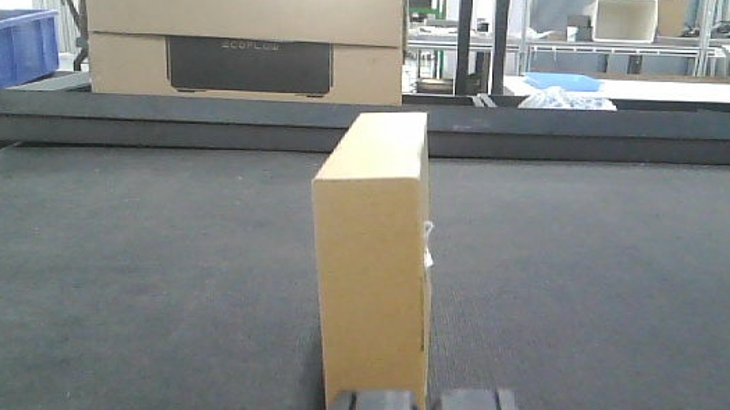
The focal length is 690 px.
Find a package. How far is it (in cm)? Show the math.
Pixel: (373, 264)
Endpoints: (315, 263), (429, 259)
Size in the image = sqrt((429 - 315)^2 + (263 - 259)^2) = 114 px
Real size ≈ 5.5 cm
Depth = focal length * real size / size in the image = 690 * 5.5 / 114 = 33.3 cm
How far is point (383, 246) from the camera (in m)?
0.324
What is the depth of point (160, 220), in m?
0.710
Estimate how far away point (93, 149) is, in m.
1.011
